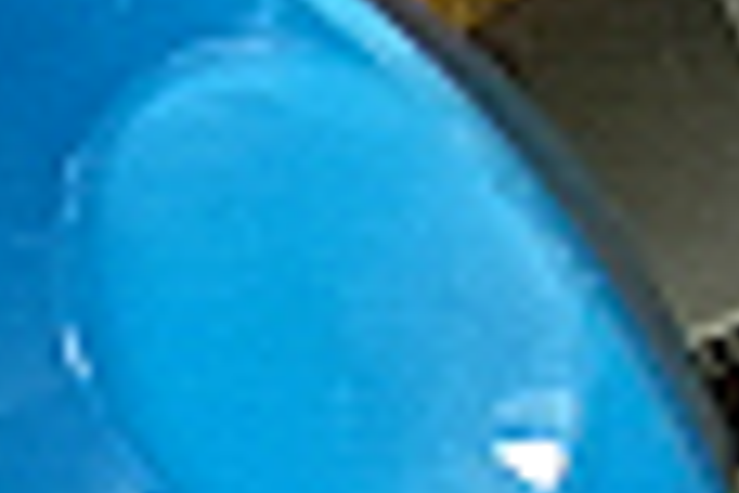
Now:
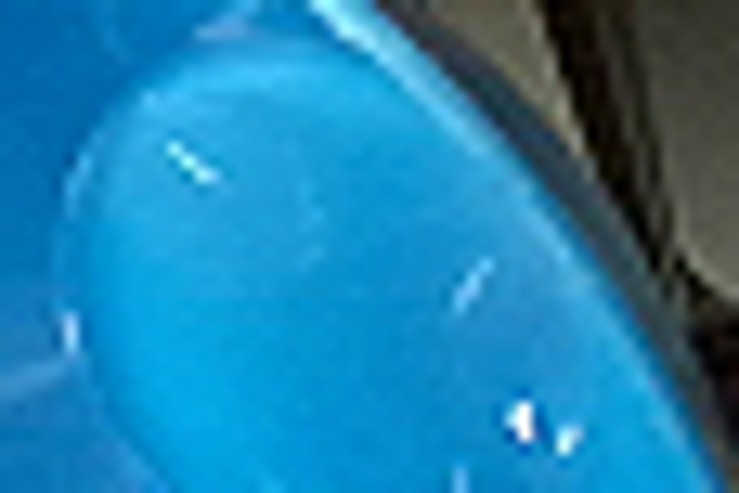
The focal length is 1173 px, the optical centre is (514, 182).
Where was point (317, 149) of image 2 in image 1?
moved
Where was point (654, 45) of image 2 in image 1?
hidden
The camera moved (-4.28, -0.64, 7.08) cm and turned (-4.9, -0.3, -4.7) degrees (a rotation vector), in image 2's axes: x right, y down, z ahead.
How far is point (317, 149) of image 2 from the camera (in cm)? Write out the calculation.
In image 1: it moved, so can't triangulate
Depth by eye ≈ 16.9 cm
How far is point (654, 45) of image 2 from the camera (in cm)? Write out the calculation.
In image 1: hidden, so can't triangulate
Depth by eye ≈ 60.9 cm
